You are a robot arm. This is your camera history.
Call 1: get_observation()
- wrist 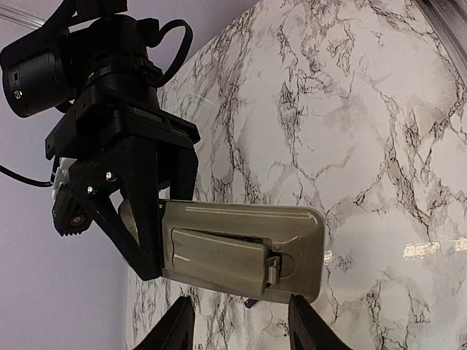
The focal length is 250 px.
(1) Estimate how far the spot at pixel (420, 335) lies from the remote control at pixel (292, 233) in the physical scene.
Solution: 15.9 cm
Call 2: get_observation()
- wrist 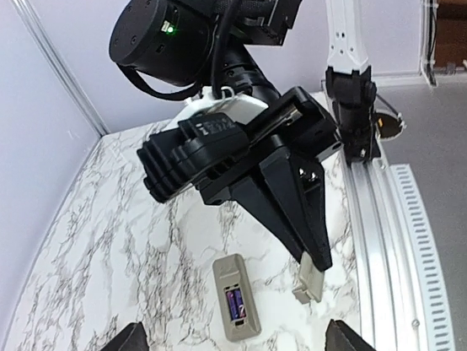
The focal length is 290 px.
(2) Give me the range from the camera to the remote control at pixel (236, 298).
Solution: 36.4 cm
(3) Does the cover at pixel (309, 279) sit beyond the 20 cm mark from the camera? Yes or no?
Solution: no
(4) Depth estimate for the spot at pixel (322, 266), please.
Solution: 16.5 cm
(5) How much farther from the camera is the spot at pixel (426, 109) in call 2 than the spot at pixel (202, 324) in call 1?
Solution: 20.7 cm
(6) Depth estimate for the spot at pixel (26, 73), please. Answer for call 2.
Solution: 63.1 cm
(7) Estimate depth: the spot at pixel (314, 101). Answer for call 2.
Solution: 17.1 cm
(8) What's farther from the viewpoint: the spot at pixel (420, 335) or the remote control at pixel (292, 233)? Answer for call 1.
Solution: the spot at pixel (420, 335)
